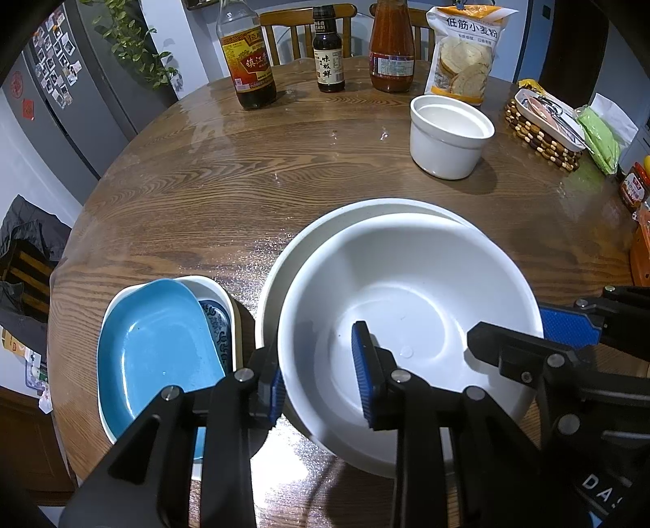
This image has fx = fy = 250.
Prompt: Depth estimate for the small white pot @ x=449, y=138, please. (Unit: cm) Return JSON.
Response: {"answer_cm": 16.8}

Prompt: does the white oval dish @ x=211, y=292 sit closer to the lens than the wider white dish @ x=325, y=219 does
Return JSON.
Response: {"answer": false}

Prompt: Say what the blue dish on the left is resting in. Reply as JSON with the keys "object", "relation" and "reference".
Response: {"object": "blue dish", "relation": "in", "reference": "white dish"}

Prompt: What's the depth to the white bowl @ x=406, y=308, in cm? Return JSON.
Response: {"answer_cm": 13.0}

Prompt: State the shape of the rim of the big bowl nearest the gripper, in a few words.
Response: Round

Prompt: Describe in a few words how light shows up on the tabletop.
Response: Bright, glossy reflections

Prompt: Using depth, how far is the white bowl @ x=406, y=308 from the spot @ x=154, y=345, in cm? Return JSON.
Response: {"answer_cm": 18.5}

